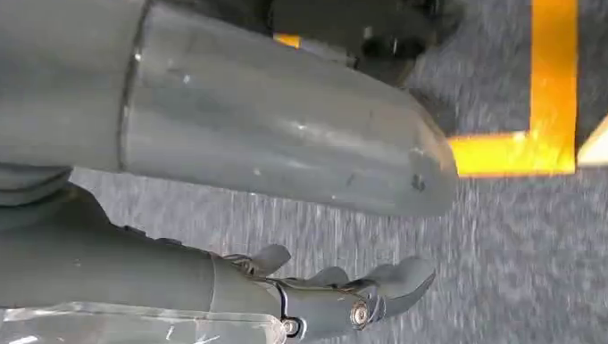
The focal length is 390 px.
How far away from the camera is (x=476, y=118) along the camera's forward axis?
599mm

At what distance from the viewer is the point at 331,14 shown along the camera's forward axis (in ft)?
0.792

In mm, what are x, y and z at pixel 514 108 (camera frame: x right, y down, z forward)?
(326, -99, 575)

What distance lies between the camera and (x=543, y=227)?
53.6cm

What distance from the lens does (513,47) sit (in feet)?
1.927

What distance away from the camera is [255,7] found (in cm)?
17.7

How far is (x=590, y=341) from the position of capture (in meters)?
0.492

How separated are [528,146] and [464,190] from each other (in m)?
0.113

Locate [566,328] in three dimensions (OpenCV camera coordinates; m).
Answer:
(0.366, 0.219, 0.507)

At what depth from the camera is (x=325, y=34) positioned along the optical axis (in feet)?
0.872

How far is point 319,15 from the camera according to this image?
24.3 centimetres

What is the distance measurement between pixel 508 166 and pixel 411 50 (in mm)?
374

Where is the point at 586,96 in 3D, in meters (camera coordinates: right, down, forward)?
(0.412, -0.111, 0.534)

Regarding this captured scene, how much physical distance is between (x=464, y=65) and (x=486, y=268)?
32.7 centimetres

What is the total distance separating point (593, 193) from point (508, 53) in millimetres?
246

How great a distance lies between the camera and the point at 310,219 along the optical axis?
0.707 meters

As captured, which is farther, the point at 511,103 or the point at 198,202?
the point at 198,202

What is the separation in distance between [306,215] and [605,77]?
0.516 metres

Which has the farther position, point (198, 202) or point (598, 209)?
point (198, 202)

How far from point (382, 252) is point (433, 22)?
45.3 cm
